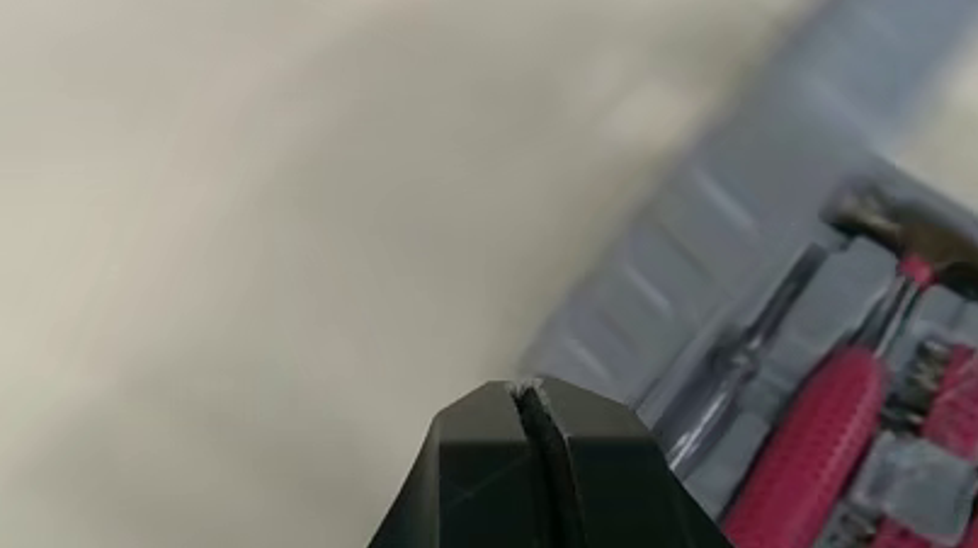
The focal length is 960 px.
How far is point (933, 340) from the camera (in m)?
0.295
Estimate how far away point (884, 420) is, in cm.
27.3
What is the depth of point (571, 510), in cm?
6.8
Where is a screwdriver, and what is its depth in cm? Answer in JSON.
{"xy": [782, 507], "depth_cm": 24.3}
